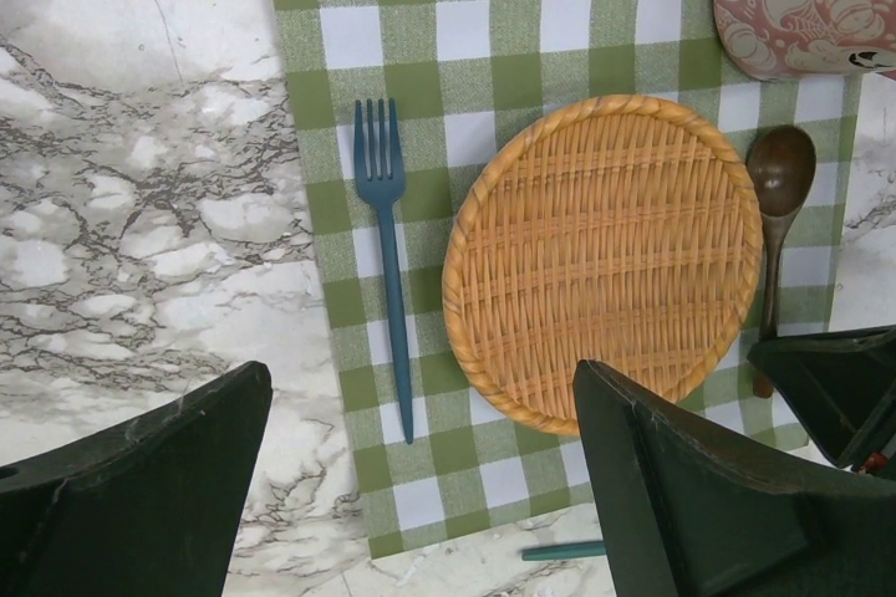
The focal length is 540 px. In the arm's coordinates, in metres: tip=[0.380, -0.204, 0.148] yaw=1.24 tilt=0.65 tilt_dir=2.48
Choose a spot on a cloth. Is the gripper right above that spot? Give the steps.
Cloth: pixel (479, 62)
Going straight down, the gripper lands at: (372, 279)
Offset right in the image: about 0.053 m
Offset up in the image: about 0.102 m
Image right, in the arm's axes = (cos(yaw), sin(yaw)) = (cos(1.24), sin(1.24)) = (0.325, 0.946)
Image up, in the arm's axes = (-sin(yaw), cos(yaw)) = (-0.946, 0.325)
Move = offset right * image right + offset up * image up = 0.053 * (0.325, 0.946) + 0.102 * (-0.946, 0.325) = (-0.079, 0.083) m
Target = tip + move = (0.380, -0.204) + (-0.079, 0.083) = (0.301, -0.121) m
Distance to move = sqrt((-0.079)^2 + 0.083^2) = 0.115 m
Lined up (within 0.02 m)? 0.115 >= 0.02, so no
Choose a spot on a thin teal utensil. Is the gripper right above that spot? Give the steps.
Thin teal utensil: pixel (377, 148)
Going straight down, the gripper lands at: (372, 279)
Offset right in the image: about 0.005 m
Offset up in the image: about 0.063 m
Image right, in the arm's axes = (cos(yaw), sin(yaw)) = (cos(1.24), sin(1.24)) = (0.325, 0.946)
Image up, in the arm's axes = (-sin(yaw), cos(yaw)) = (-0.946, 0.325)
Move = offset right * image right + offset up * image up = 0.005 * (0.325, 0.946) + 0.063 * (-0.946, 0.325) = (-0.058, 0.025) m
Target = tip + move = (0.380, -0.204) + (-0.058, 0.025) = (0.322, -0.179) m
Distance to move = sqrt((-0.058)^2 + 0.025^2) = 0.063 m
Lined up (within 0.02 m)? 0.063 >= 0.02, so no
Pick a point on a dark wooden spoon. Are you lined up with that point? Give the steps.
Dark wooden spoon: pixel (780, 164)
Going straight down, the gripper lands at: (372, 279)
Offset right in the image: about 0.218 m
Offset up in the image: about 0.056 m
Image right, in the arm's axes = (cos(yaw), sin(yaw)) = (cos(1.24), sin(1.24)) = (0.325, 0.946)
Image up, in the arm's axes = (-sin(yaw), cos(yaw)) = (-0.946, 0.325)
Move = offset right * image right + offset up * image up = 0.218 * (0.325, 0.946) + 0.056 * (-0.946, 0.325) = (0.018, 0.224) m
Target = tip + move = (0.380, -0.204) + (0.018, 0.224) = (0.398, 0.020) m
Distance to move = sqrt(0.018^2 + 0.224^2) = 0.225 m
Lined up (within 0.02 m)? 0.225 >= 0.02, so no
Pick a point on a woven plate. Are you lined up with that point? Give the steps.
Woven plate: pixel (605, 254)
Going straight down, the gripper lands at: (372, 279)
Offset right in the image: about 0.123 m
Offset up in the image: about 0.009 m
Image right, in the arm's axes = (cos(yaw), sin(yaw)) = (cos(1.24), sin(1.24)) = (0.325, 0.946)
Image up, in the arm's axes = (-sin(yaw), cos(yaw)) = (-0.946, 0.325)
Move = offset right * image right + offset up * image up = 0.123 * (0.325, 0.946) + 0.009 * (-0.946, 0.325) = (0.031, 0.119) m
Target = tip + move = (0.380, -0.204) + (0.031, 0.119) = (0.411, -0.085) m
Distance to move = sqrt(0.031^2 + 0.119^2) = 0.123 m
Lined up (within 0.02 m)? 0.123 >= 0.02, so no
